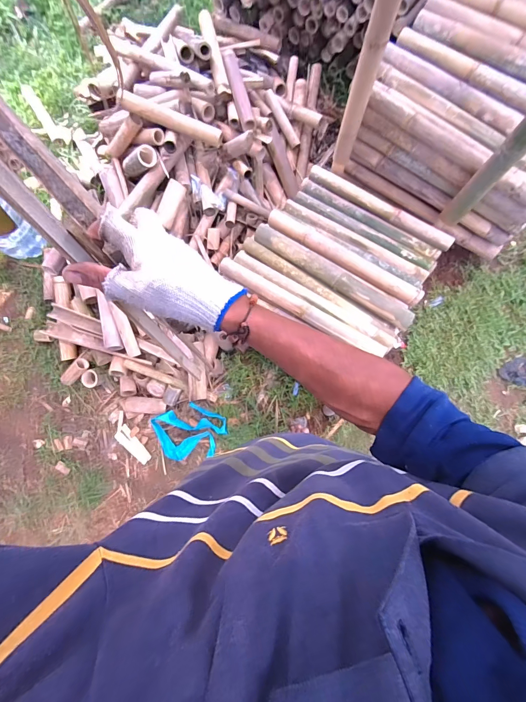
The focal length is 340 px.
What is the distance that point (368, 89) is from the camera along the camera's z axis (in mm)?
1247

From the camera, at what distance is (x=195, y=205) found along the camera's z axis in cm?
156.4

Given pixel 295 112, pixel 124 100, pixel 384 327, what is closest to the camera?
pixel 384 327

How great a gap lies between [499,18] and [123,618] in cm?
214.9

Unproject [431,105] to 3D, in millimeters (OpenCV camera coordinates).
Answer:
(662, -965, 1333)

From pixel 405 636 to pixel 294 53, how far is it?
257.1 centimetres

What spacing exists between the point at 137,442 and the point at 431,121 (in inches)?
70.68

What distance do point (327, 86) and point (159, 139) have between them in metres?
1.079

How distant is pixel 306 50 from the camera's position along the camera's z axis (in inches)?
74.74

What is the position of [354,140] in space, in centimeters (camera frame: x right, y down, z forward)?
(40.5, -92.6, 149.8)

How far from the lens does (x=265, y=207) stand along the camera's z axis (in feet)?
5.563

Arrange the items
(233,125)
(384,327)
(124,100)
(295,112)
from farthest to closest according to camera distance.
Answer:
(295,112), (233,125), (124,100), (384,327)

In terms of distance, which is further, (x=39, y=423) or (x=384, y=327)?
(x=39, y=423)

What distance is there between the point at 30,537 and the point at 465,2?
2951 mm

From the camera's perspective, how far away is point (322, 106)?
186.5cm

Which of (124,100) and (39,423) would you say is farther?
(39,423)

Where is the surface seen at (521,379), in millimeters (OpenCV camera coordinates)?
(1190, 130, 1565)

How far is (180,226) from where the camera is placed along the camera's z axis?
5.131 ft

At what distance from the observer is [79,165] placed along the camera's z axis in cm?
176.1

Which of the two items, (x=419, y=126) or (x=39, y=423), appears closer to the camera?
(x=419, y=126)

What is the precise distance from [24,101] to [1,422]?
1.781 m

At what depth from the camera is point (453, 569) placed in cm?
17.6

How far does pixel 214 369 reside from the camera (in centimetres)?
154.4
